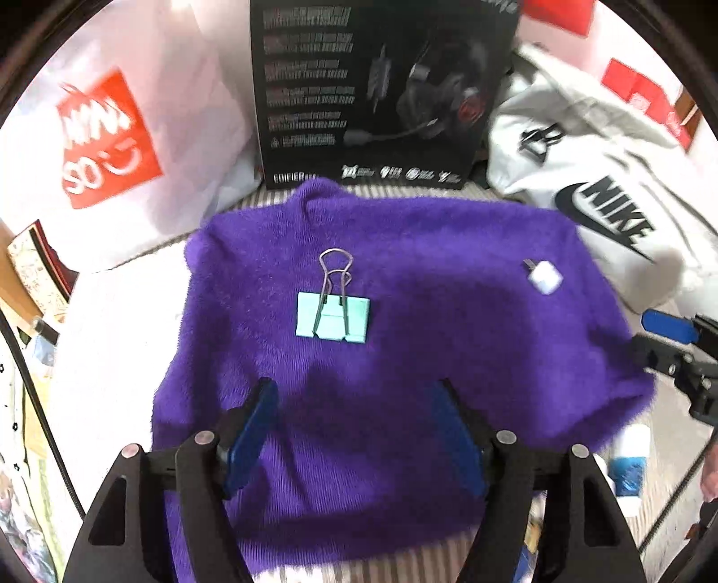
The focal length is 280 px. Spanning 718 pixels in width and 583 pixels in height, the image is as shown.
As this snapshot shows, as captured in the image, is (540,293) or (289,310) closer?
(289,310)

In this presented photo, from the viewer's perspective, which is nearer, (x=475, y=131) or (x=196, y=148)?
(x=196, y=148)

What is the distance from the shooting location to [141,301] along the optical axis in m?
0.175

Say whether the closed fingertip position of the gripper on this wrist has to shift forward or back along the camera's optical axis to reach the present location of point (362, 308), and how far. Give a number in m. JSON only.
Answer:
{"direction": "forward", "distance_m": 0.029}

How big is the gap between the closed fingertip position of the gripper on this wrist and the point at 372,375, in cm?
2.9

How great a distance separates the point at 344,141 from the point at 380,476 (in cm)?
25.1

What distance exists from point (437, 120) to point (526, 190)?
12.2 cm

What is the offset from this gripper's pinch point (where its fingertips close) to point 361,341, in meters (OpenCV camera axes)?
(0.004, -0.016, 0.034)

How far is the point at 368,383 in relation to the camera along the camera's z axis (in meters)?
0.155

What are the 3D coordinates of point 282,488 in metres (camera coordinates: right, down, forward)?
(-0.038, 0.092, 0.118)

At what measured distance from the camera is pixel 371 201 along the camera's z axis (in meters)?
0.187

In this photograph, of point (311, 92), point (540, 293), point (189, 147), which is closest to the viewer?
point (189, 147)

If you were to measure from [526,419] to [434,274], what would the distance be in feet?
0.408

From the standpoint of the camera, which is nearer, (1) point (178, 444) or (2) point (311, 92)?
(1) point (178, 444)

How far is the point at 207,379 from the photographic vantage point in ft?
0.416

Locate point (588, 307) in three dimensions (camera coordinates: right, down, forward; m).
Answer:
(0.221, -0.003, 0.192)

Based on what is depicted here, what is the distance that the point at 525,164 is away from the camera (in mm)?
214

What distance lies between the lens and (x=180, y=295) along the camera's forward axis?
0.593 ft

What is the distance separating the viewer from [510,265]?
0.211 m

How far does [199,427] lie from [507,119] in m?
0.358

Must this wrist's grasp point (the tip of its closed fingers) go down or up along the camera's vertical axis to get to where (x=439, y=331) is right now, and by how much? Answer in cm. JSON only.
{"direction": "up", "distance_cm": 2.1}

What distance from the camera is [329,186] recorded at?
193 millimetres

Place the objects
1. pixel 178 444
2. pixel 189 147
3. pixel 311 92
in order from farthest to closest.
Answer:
pixel 311 92 → pixel 189 147 → pixel 178 444

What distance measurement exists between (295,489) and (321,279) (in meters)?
0.134

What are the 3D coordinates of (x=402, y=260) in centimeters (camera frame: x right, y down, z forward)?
(3.5, -3.8, 20.1)

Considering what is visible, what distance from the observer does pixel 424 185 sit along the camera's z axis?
26.1 cm

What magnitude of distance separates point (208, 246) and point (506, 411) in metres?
0.222
